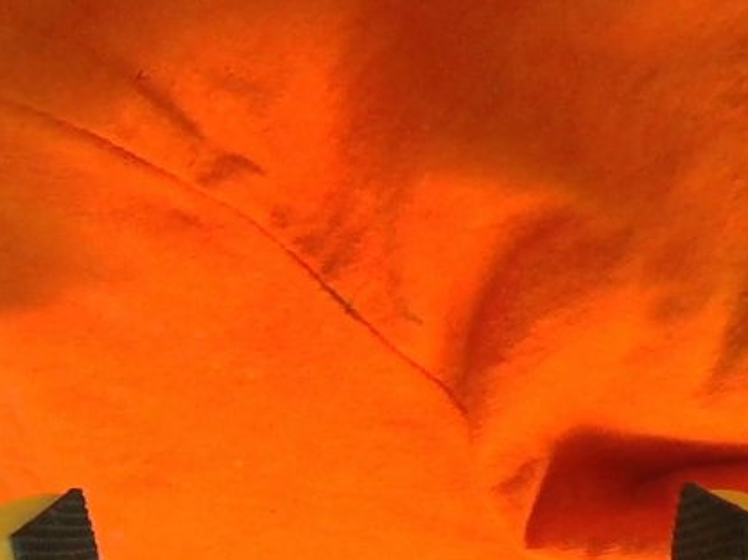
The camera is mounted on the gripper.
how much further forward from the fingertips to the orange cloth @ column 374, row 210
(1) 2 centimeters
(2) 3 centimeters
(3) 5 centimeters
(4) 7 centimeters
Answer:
(3) 5 centimeters
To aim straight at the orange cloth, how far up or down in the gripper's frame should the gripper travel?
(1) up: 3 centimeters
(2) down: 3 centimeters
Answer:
(1) up: 3 centimeters
